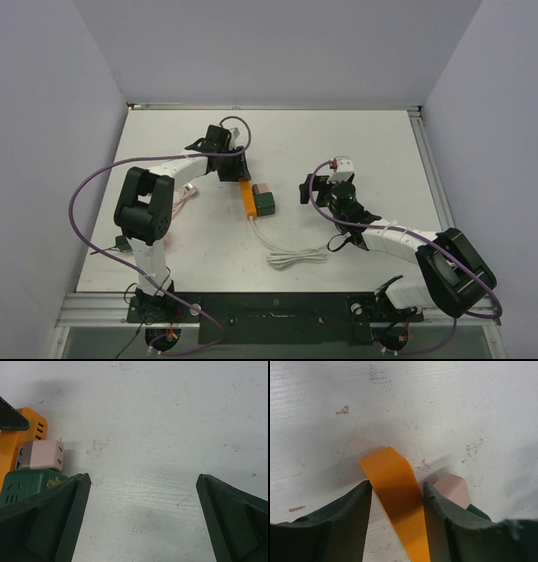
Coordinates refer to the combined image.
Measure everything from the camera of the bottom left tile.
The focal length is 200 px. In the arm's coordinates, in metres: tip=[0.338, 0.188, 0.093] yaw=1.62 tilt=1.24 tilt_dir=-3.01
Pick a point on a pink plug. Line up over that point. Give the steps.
Pink plug: pixel (42, 455)
Where the gripper would land: (163, 495)
Offset right in the image ≈ -0.148 m
Offset up in the image ≈ 0.050 m
Image right, in the arm's axes = (cos(yaw), sin(yaw)) = (cos(1.62), sin(1.62)) = (-0.049, 0.999)
Image up, in the arm's axes = (-sin(yaw), cos(yaw)) = (-0.999, -0.049)
Move = offset right × image right + offset up × image up = -0.148 × (-0.049, 0.999) + 0.050 × (-0.999, -0.049) = (-0.043, -0.150) m
Goal = tip + move = (0.338, 0.188) + (-0.043, -0.150) = (0.295, 0.038) m
Distance to move = √((-0.043)² + (-0.150)²) = 0.156 m
Lined up to begin with (within 0.02 m)? 0.156 ≥ 0.02, so no
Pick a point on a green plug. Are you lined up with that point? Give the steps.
Green plug: pixel (29, 485)
Where the gripper would land: (163, 495)
Offset right in the image ≈ -0.141 m
Offset up in the image ≈ 0.007 m
Image right, in the arm's axes = (cos(yaw), sin(yaw)) = (cos(1.62), sin(1.62)) = (-0.049, 0.999)
Image up, in the arm's axes = (-sin(yaw), cos(yaw)) = (-0.999, -0.049)
Move = offset right × image right + offset up × image up = -0.141 × (-0.049, 0.999) + 0.007 × (-0.999, -0.049) = (0.000, -0.141) m
Goal = tip + move = (0.338, 0.188) + (0.000, -0.141) = (0.338, 0.047) m
Distance to move = √(0.000² + (-0.141)²) = 0.141 m
Lined up (within 0.02 m)? 0.141 ≥ 0.02, so no
